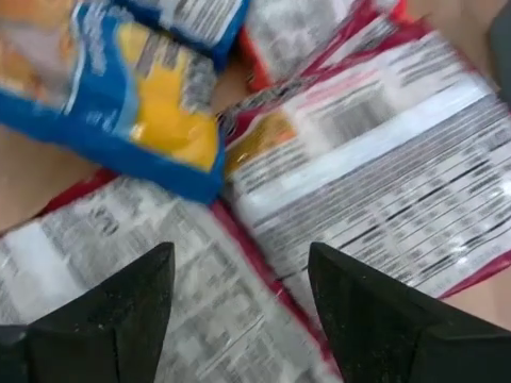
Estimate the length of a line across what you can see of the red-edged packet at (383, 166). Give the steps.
Real size ≈ 10.1 cm
Edge pixels: (335, 65), (446, 295)
Size in the image = √((446 - 335)² + (295 - 65)²) = 255 px
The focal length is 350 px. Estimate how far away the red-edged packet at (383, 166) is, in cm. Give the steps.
Depth = focal length × real size / size in the image = 350 × 10.1 / 255 = 13.9 cm
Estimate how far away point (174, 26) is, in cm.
16.6
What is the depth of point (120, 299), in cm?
6.8
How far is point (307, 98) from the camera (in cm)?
14.3
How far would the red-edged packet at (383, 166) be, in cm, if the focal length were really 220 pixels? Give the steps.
Depth = focal length × real size / size in the image = 220 × 10.1 / 255 = 8.7 cm
